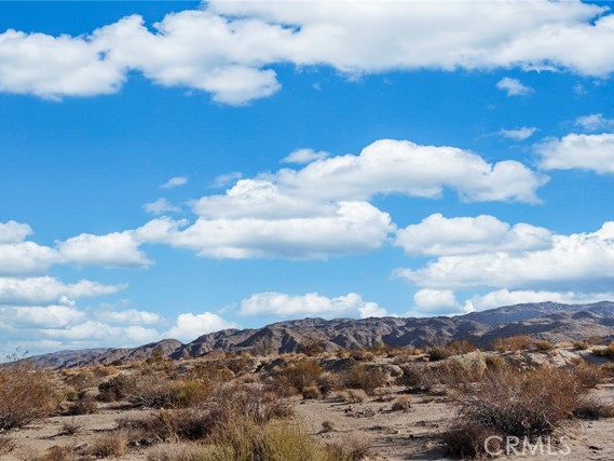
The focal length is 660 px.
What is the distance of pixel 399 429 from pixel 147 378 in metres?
14.9

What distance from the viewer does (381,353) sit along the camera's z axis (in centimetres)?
4860

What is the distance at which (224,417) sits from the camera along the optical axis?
17.9 m

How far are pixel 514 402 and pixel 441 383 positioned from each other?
46.3 feet

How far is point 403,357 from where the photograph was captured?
4289 centimetres

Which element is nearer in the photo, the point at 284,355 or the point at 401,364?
the point at 401,364

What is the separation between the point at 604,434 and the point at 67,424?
54.9 ft

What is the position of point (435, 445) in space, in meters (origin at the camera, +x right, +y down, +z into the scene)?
(3.33, 5.58, 17.05)

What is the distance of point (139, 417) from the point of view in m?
23.5

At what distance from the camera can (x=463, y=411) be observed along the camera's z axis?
1699 cm

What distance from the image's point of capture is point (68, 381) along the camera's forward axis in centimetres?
4308

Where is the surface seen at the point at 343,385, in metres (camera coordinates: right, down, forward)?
(1.86, 7.88, 33.22)

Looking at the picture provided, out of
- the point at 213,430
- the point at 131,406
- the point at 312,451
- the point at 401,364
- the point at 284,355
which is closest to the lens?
the point at 312,451

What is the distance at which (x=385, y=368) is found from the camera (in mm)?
37727

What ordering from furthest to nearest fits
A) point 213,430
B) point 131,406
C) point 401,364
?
1. point 401,364
2. point 131,406
3. point 213,430

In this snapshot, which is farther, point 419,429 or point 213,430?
point 419,429

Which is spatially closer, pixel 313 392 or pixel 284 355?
pixel 313 392

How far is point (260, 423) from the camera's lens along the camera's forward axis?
697 inches

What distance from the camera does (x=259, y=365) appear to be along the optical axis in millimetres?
48363

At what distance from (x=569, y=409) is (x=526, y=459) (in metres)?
3.68

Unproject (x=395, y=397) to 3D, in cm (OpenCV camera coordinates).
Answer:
(386, 731, 2866)

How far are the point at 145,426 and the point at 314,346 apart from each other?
36433 mm

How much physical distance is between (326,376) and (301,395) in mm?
3748
